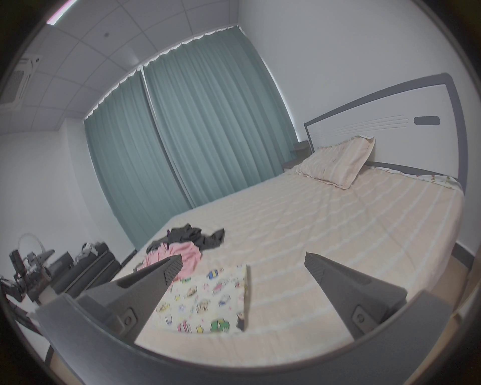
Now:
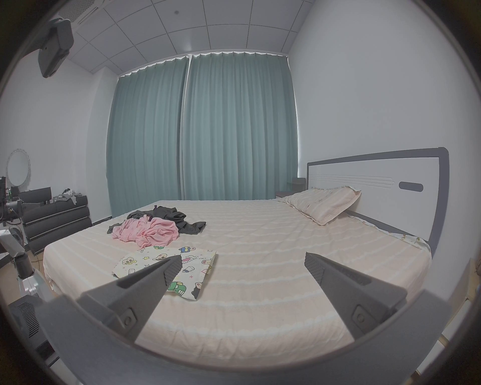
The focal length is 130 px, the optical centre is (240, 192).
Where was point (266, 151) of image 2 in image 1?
[257, 127]
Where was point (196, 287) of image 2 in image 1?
[239, 318]
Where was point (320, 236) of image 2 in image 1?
[351, 204]
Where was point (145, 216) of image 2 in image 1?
[162, 244]
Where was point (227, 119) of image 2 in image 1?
[205, 111]
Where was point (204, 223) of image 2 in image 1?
[222, 231]
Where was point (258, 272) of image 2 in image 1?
[300, 276]
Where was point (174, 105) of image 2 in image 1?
[147, 121]
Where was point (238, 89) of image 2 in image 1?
[202, 76]
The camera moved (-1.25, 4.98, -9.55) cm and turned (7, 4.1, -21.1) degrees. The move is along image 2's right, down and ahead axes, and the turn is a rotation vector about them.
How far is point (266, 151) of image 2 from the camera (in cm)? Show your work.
In image 1: (257, 127)
Lens distortion: small
Corrected for the turn = (257, 127) rotated by (-7, -4.1, 21.1) degrees = (265, 154)
Disparity in y = 154 - 151 = 3 px, too small to triangulate
Estimated depth ≈ 181.9 cm
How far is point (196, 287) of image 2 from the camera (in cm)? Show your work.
In image 1: (239, 318)
Lens distortion: too large to triangulate
Estimated depth ≈ 28.6 cm
